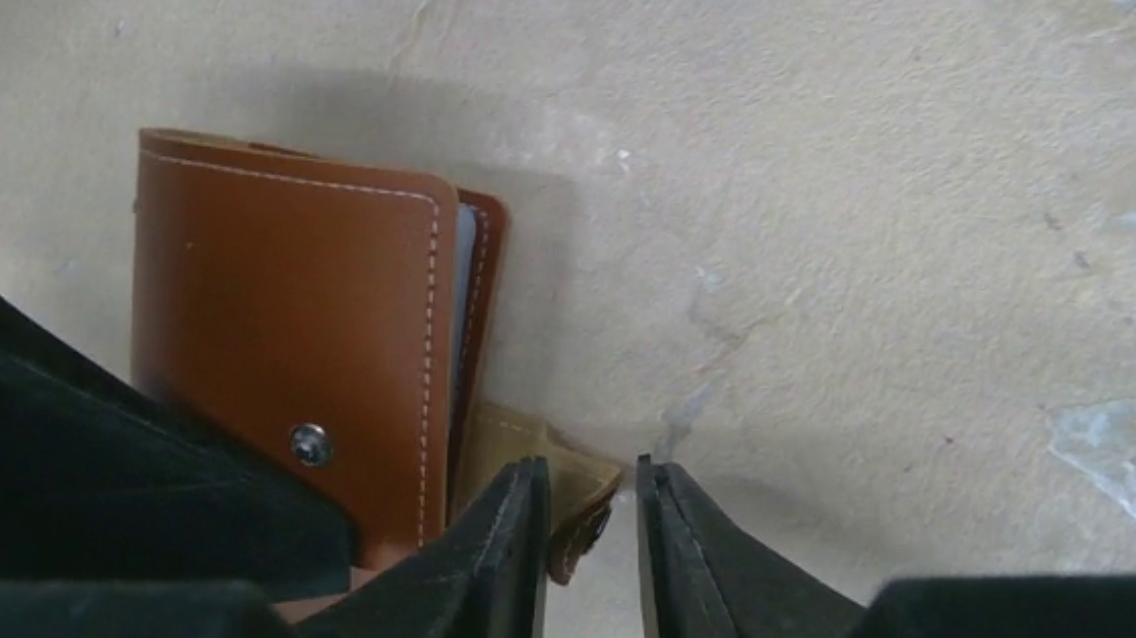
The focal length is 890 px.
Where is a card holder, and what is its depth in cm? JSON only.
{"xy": [318, 263], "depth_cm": 15.1}
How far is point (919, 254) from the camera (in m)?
0.153
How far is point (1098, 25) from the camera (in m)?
0.141
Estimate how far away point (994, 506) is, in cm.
15.5
